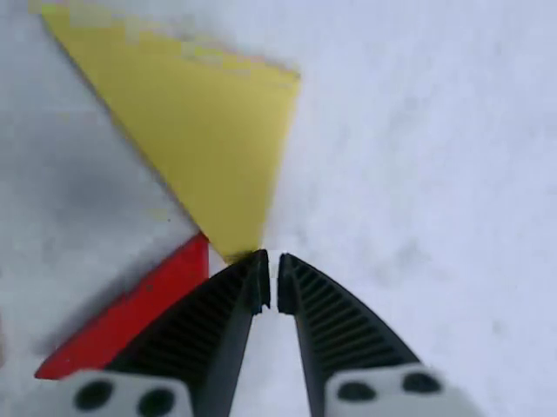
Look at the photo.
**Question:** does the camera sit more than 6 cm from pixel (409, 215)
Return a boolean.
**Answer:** True

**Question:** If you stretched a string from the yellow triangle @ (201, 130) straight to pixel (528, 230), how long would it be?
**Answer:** 11.1 cm

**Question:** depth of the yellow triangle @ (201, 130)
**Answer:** 11.7 cm

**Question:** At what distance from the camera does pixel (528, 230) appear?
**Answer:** 13.1 cm

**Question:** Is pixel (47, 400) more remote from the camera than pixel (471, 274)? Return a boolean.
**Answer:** False

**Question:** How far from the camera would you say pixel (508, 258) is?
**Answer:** 13.5 cm

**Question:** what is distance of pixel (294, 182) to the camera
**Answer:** 12.5 cm

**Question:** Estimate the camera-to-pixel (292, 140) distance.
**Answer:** 11.9 cm

